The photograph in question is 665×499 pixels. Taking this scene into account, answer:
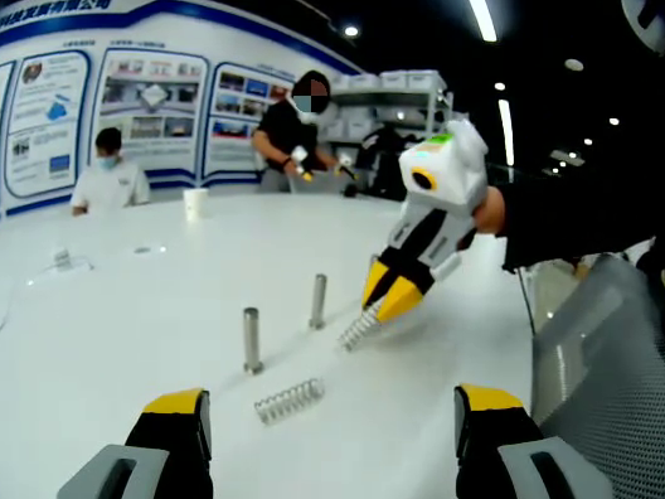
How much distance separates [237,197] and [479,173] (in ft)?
3.578

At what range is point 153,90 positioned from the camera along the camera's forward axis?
1463 mm

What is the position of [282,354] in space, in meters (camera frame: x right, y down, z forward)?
(-0.046, 0.096, 0.229)

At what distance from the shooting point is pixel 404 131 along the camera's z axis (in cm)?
237.4

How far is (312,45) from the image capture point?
8.101 ft

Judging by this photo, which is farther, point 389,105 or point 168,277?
point 389,105

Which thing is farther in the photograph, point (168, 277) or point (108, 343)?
point (168, 277)

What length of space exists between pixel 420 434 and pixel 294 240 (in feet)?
1.571

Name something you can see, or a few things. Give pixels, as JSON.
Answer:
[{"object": "heading", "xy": [61, 10]}]

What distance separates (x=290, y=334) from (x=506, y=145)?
4.291m

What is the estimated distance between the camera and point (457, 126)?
0.203m

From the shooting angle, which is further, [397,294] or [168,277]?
[168,277]

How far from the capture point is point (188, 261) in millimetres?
399

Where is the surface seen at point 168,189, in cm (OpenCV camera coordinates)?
(-137.9, -52.7, 191.1)

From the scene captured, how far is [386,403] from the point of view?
0.606 ft

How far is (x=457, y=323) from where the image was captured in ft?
1.047

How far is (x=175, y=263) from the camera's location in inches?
14.96

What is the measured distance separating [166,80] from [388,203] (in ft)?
6.509
